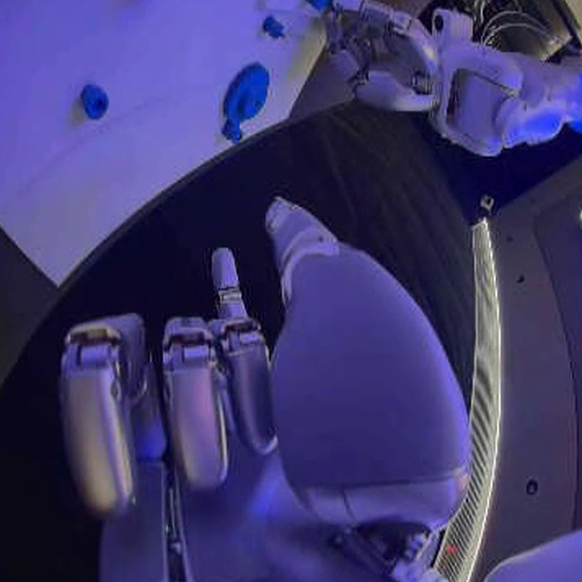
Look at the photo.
1. Which of the two, the surface at (238, 74) or the surface at (194, 61), is further from the camera? Format: JSON
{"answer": "surface at (238, 74)"}
2. Which of the two, the surface at (211, 144) or the surface at (129, 198), is further from the camera? Format: JSON
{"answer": "surface at (211, 144)"}
3. Which of the two, the surface at (95, 271) or the surface at (98, 204), is further from the camera? Format: JSON
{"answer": "surface at (95, 271)"}
4. Tell me how far it is between the surface at (242, 59) and the surface at (95, 271). Answer in cm. Format: JSON
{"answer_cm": 23.3}
5. how far apart the surface at (98, 204) and the surface at (238, 74)
Answer in cm. Format: JSON
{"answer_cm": 16.4}
6. depth of the surface at (242, 59)
Answer in cm. Format: JSON
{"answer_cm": 16.3}
7. how far apart the surface at (129, 198) and the surface at (211, 144)
Answer in cm. Format: JSON
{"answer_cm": 11.1}
